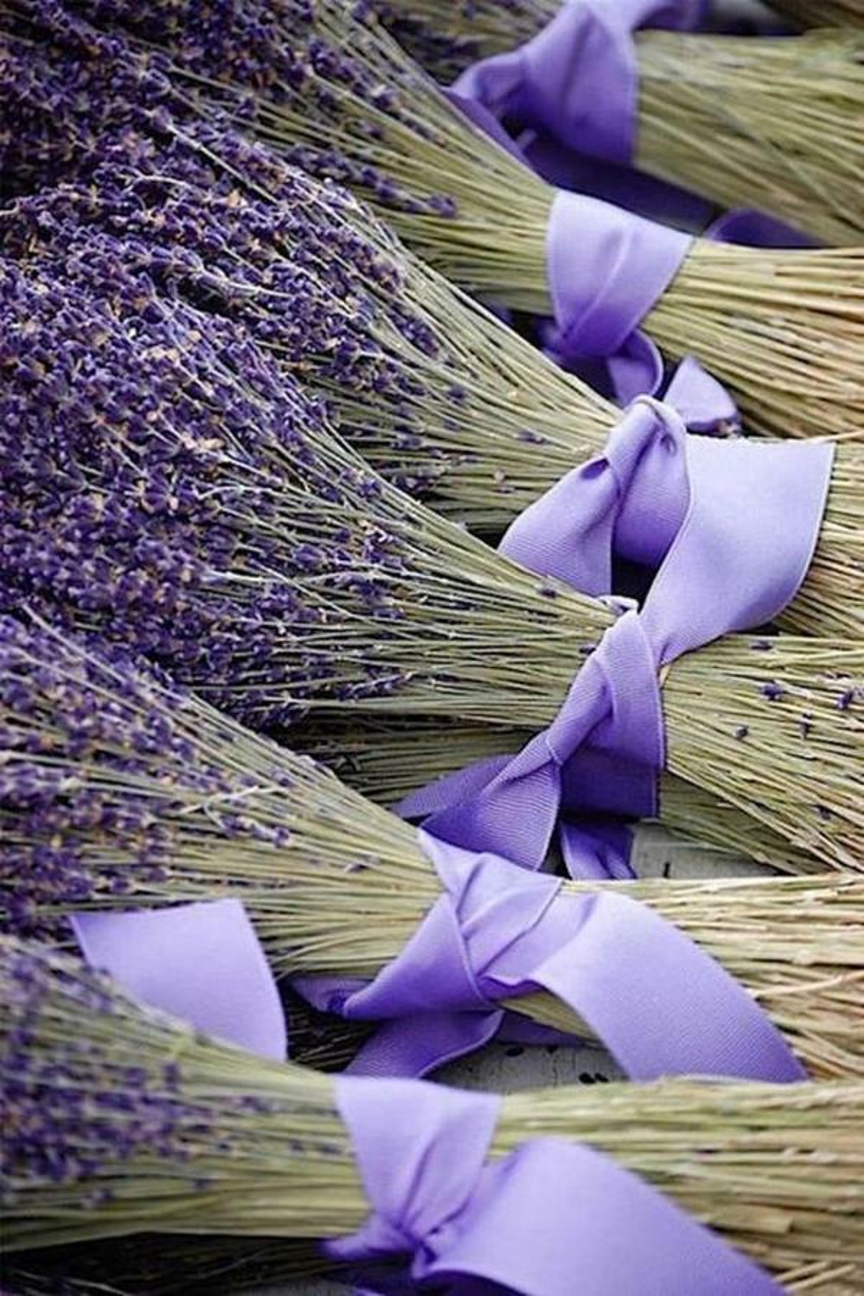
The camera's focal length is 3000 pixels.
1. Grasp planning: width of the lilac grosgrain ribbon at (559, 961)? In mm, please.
~36 mm
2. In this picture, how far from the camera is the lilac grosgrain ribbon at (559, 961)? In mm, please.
~920 mm
